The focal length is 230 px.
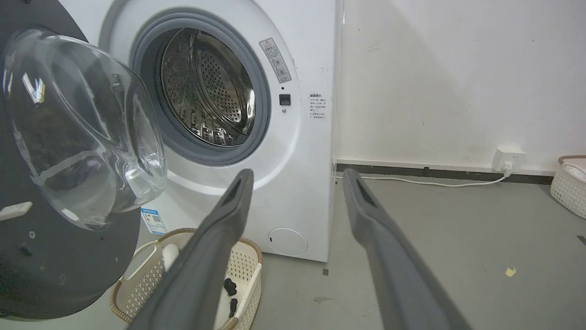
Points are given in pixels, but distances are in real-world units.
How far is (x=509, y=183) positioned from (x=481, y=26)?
25.79 inches

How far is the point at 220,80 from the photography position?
81.8cm

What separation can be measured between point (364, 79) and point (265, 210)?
2.082 ft

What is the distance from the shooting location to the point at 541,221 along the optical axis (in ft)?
2.389

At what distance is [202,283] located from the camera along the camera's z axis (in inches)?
2.47

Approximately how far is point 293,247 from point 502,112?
2.994 feet

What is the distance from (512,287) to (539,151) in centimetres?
62.3

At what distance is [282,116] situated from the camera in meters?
0.463

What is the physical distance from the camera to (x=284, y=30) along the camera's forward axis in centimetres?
36.9

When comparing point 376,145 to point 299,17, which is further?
point 376,145

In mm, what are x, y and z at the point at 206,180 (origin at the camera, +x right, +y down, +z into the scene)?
(-228, 49, 595)

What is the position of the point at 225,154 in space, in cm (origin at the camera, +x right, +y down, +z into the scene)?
(-16.7, -2.0, 56.0)

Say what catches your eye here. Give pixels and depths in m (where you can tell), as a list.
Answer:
- door (55, 256)
- socket (508, 157): 0.857 m

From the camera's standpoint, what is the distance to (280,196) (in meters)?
0.542

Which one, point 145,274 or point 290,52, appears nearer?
point 290,52

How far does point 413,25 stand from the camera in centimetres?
75.0

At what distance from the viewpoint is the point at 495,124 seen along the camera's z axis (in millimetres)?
841

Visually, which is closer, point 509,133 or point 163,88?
point 163,88
